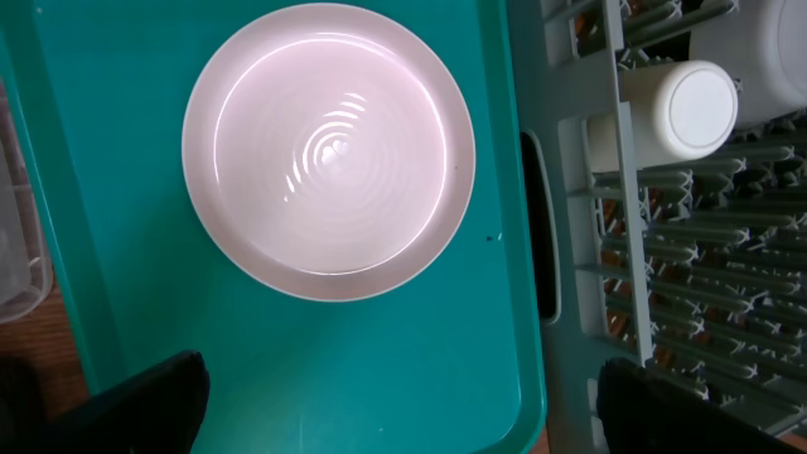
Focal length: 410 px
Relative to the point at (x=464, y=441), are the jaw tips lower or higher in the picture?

higher

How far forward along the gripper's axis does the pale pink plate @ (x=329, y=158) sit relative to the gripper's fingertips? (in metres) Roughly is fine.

roughly 0.20 m

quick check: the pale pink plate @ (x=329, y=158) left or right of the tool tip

left

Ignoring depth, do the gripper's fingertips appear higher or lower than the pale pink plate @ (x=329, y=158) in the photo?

lower

